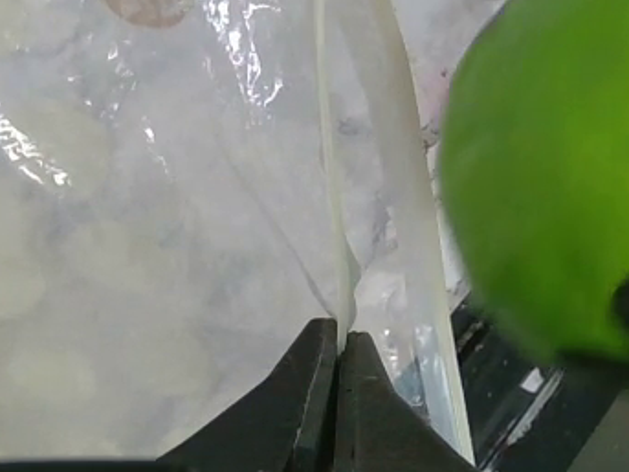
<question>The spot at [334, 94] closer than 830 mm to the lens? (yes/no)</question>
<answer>yes</answer>
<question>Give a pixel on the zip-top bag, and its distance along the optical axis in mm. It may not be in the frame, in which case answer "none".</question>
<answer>[105, 122], 314 mm</answer>
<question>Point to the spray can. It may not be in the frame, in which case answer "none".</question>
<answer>none</answer>
